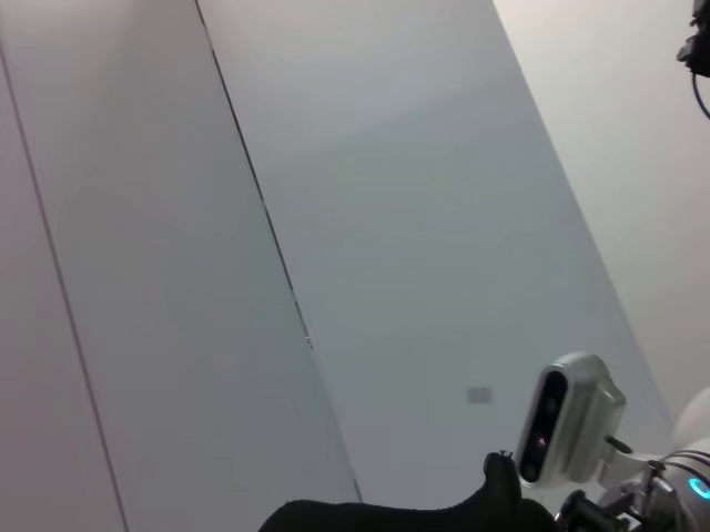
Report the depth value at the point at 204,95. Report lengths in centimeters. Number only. 99.9
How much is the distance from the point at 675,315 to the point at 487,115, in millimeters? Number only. 835
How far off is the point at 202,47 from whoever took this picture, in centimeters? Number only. 105.5
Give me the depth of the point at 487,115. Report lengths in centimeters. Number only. 89.5
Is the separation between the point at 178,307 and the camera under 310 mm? no
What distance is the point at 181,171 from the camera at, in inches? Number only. 34.2
